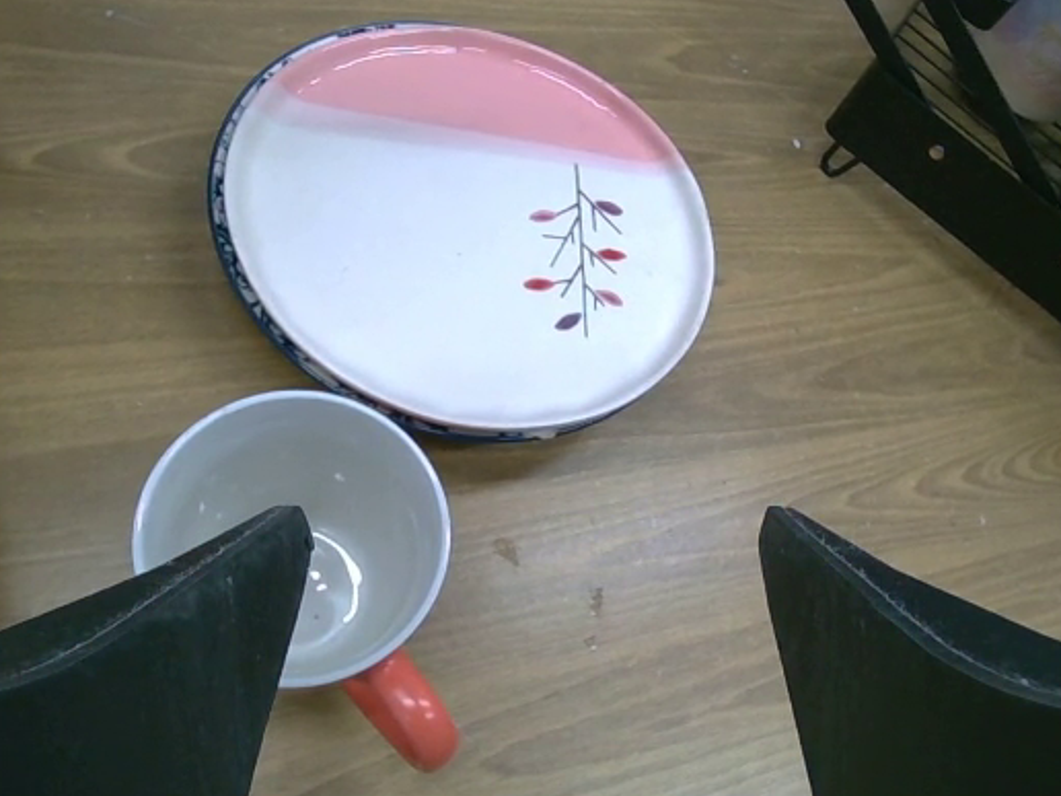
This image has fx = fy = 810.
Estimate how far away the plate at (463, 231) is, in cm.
33.3
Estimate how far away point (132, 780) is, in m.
0.091
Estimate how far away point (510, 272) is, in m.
0.338
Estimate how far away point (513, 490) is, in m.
0.350
